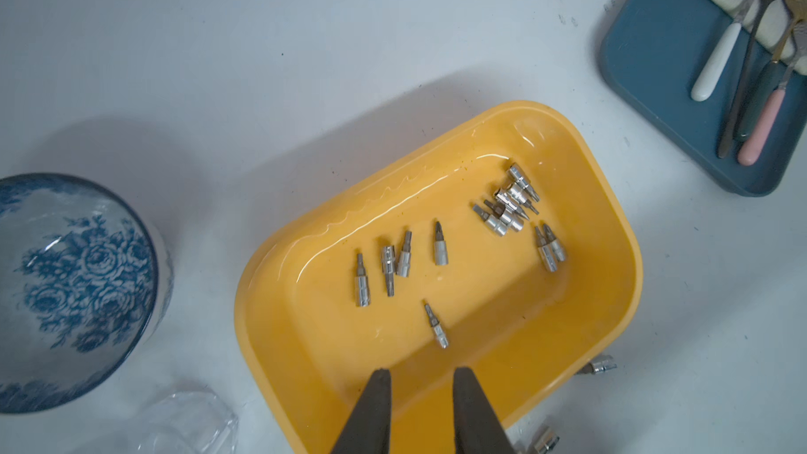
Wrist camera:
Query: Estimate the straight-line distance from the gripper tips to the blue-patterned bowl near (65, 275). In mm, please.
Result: About 237mm.
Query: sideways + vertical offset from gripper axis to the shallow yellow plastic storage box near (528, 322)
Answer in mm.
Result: Right 107mm, down 105mm.
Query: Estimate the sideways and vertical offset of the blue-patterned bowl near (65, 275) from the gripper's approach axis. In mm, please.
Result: Left 216mm, down 41mm.
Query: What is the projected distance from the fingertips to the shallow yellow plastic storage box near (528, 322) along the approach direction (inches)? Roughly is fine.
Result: About 4in.
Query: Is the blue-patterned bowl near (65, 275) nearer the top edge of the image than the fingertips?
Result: Yes.
